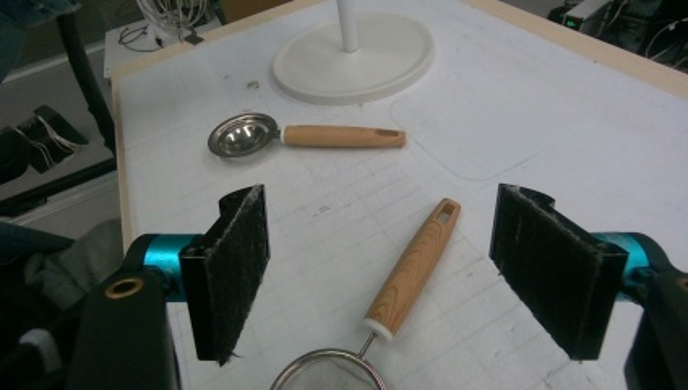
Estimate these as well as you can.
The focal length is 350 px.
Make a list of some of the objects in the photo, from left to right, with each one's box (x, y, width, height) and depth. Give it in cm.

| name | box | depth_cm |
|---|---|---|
| wooden handled ladle | [208, 114, 198, 44] | 37.7 |
| wooden handled strainer | [271, 198, 190, 192] | 21.9 |
| white round stand | [273, 13, 160, 93] | 43.4 |

